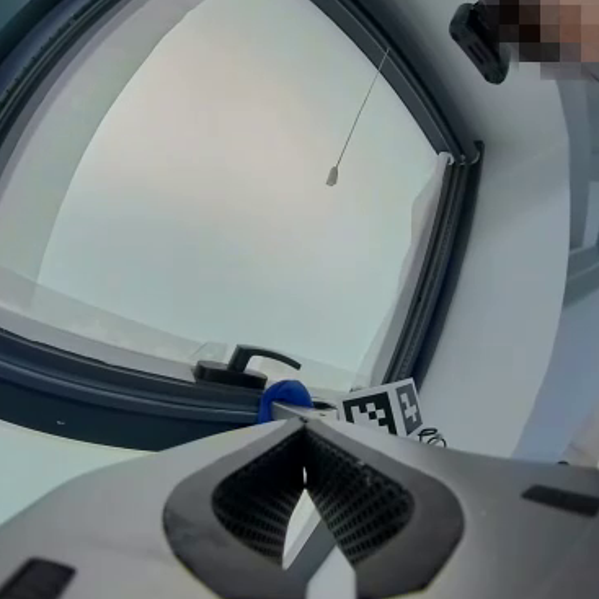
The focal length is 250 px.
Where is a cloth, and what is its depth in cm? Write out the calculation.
Position in the image: (286, 399)
Edge pixels: (260, 405), (307, 391)
Apparent size = sqrt((307 - 260)**2 + (405 - 391)**2) = 49 px
Real size ~ 7.2 cm
Depth = focal length * real size / apparent size = 250 * 7.2 / 49 = 36.7 cm
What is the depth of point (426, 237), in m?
0.599
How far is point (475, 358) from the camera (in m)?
0.477
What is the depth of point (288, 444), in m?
0.090
